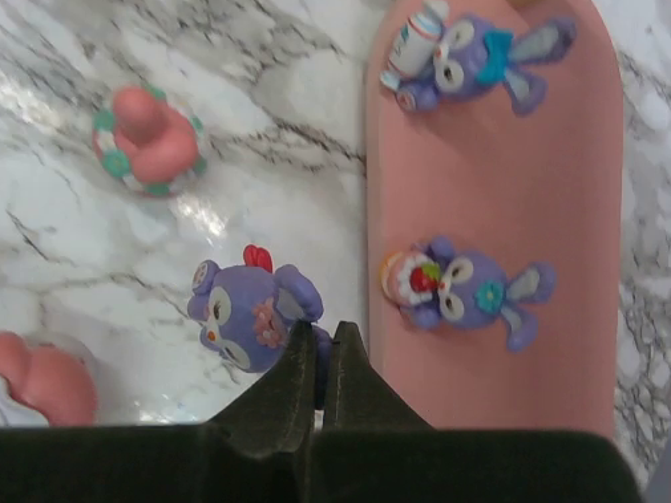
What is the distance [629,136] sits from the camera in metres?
0.375

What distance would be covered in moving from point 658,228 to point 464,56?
0.888ft

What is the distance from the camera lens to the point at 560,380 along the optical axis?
322 mm

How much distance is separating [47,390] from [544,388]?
0.269m

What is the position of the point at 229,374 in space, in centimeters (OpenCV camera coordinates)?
(-5.4, 6.3, 26.6)

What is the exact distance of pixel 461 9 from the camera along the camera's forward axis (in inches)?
10.83

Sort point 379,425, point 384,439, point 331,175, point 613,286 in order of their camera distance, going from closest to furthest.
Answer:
point 384,439, point 379,425, point 331,175, point 613,286

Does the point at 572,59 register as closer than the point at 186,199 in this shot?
No

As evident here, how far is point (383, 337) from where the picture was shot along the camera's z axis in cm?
27.2

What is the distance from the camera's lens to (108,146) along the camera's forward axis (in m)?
0.191

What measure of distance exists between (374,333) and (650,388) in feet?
0.901

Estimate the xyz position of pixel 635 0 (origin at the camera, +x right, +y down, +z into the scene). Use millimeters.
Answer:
(216, -181, 370)

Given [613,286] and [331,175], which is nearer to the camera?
[331,175]

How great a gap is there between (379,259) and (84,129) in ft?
0.490

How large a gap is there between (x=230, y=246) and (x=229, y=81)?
80 mm

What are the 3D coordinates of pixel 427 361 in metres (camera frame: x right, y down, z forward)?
(0.050, 0.060, 0.281)

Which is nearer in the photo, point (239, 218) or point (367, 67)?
point (239, 218)

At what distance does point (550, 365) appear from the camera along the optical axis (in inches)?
12.51

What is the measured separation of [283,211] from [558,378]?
0.662 ft

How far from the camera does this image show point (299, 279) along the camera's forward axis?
14.5 cm

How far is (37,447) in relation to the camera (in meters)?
0.034

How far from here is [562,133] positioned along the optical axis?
30.7 cm

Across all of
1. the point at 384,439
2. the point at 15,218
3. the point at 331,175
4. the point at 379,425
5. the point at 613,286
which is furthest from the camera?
the point at 613,286
